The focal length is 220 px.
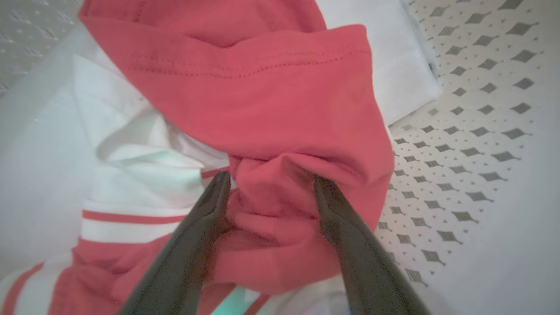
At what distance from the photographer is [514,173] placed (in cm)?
9.6

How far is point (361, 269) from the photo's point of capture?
0.061m

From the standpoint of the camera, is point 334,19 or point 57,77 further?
point 334,19

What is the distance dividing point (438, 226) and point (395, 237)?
2.3 cm

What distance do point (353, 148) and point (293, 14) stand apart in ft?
0.249

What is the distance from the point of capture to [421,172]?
133 mm

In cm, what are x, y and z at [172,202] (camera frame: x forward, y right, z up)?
(10.2, -5.1, -2.5)

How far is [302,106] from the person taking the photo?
0.095 m

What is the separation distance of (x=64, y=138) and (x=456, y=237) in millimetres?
203

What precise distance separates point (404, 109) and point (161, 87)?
0.163 meters

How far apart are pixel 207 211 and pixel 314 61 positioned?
0.266ft

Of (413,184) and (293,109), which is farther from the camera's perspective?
(413,184)

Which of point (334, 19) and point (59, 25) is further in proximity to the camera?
point (334, 19)

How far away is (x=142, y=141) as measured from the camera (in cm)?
9.4

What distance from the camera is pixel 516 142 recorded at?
101 millimetres

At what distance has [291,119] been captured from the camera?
9.4cm

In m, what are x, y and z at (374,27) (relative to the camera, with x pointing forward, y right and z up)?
(0.140, 0.064, 0.082)

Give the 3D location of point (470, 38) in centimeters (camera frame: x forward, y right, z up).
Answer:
(11.3, 10.8, 6.3)

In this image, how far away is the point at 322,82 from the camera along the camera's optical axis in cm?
9.8

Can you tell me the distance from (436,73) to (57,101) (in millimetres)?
225

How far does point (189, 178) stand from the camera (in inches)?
3.88
